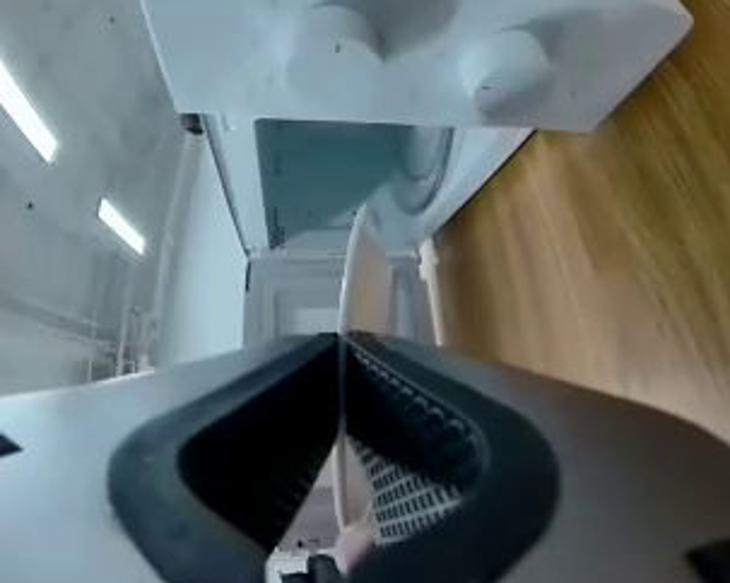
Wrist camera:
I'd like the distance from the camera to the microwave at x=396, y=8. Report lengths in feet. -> About 0.3 ft
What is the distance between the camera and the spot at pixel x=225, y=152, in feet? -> About 0.8 ft
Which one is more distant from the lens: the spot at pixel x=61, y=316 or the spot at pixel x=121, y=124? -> The spot at pixel x=121, y=124
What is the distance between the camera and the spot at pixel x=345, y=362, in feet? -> About 0.4 ft
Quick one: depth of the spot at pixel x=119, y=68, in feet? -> About 12.3 ft
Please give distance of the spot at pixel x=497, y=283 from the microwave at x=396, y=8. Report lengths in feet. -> About 1.0 ft
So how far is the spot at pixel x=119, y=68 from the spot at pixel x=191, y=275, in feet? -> About 10.5 ft
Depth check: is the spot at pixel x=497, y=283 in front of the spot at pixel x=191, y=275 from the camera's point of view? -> Yes
